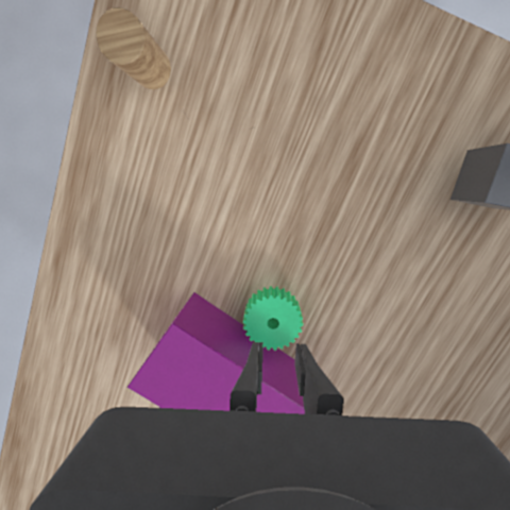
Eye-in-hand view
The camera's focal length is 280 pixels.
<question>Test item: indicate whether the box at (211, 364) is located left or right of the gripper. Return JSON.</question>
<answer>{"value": "left"}</answer>
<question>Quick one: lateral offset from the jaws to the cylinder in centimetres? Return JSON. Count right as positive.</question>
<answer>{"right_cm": -9.3}</answer>
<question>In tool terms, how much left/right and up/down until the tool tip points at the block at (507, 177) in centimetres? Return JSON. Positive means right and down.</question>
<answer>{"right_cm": 16.0, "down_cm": -10.5}</answer>
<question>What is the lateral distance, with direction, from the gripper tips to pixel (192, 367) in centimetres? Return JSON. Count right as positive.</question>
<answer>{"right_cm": -6.4}</answer>
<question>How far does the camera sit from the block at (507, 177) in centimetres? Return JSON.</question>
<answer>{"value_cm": 19.8}</answer>
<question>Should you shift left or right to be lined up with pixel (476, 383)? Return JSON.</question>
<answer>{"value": "right"}</answer>
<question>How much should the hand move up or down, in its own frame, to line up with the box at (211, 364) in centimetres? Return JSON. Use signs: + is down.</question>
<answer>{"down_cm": 3.3}</answer>
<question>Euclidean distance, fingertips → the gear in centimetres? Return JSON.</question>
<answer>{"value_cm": 7.4}</answer>
